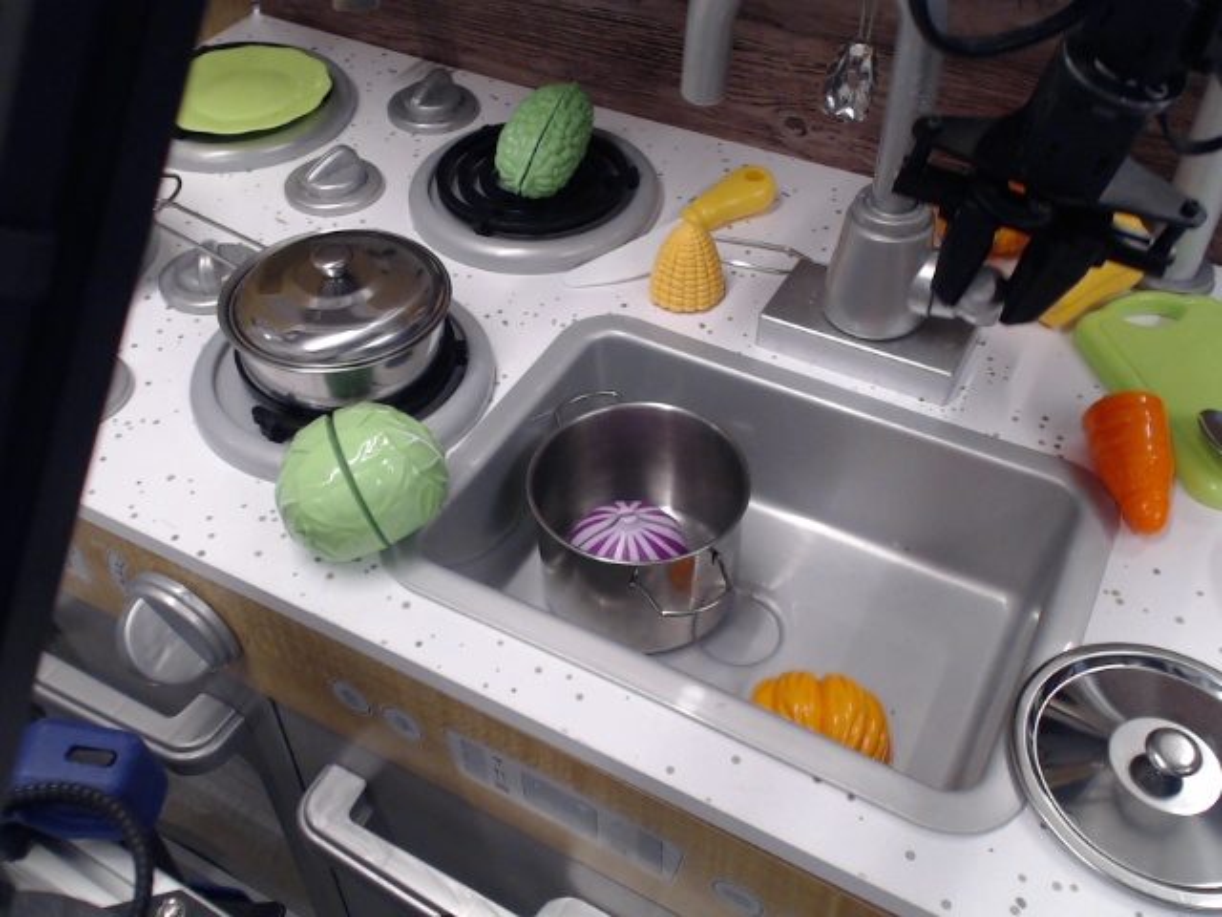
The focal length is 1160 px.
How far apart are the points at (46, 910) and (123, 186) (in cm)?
19.6
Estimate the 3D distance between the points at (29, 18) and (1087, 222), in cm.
37.2
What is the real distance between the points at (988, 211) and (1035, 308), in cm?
5.1
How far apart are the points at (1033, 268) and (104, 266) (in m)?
0.383
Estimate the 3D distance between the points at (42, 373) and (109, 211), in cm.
2.3
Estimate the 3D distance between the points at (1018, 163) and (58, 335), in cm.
34.6
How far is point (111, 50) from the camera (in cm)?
13.1
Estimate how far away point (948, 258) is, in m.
0.435
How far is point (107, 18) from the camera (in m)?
0.129
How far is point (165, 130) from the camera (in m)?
0.141
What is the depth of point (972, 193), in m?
0.415
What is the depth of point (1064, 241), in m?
0.417
